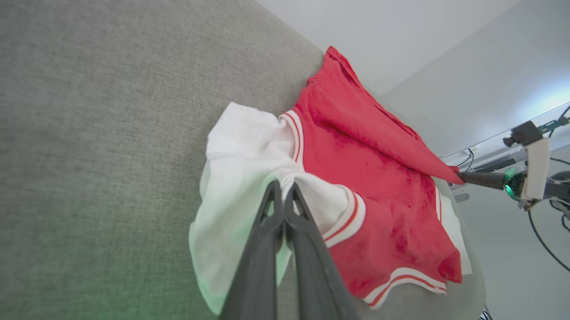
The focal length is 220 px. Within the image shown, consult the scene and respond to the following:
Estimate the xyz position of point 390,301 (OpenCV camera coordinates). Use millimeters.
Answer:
(98, 138, 198)

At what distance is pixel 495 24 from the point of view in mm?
601

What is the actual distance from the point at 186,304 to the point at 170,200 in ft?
0.165

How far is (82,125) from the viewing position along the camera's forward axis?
10.1 centimetres

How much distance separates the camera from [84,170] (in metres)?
0.095

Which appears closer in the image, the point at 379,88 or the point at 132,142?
the point at 132,142

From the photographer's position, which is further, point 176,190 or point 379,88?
point 379,88

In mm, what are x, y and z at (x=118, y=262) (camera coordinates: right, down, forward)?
(-71, 47, 92)

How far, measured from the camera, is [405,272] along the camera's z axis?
0.220 meters

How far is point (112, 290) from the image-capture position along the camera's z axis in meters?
0.088

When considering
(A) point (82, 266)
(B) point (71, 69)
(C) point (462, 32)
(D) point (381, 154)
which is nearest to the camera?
(A) point (82, 266)

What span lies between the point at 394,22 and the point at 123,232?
69.2 centimetres

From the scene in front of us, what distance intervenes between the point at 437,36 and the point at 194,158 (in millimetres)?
771

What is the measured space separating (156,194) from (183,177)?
0.016 metres

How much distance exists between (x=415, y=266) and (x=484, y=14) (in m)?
0.728

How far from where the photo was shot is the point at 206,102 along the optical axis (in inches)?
5.87

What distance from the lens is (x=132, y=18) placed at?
5.64 inches

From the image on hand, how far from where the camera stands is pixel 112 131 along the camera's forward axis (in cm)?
10.8

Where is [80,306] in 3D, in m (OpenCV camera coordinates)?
(-0.080, 0.060, 0.081)

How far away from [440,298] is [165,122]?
35.5cm

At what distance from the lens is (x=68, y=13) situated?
0.389ft

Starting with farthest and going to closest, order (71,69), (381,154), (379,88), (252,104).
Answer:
(379,88) → (381,154) → (252,104) → (71,69)

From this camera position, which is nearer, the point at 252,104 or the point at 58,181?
the point at 58,181
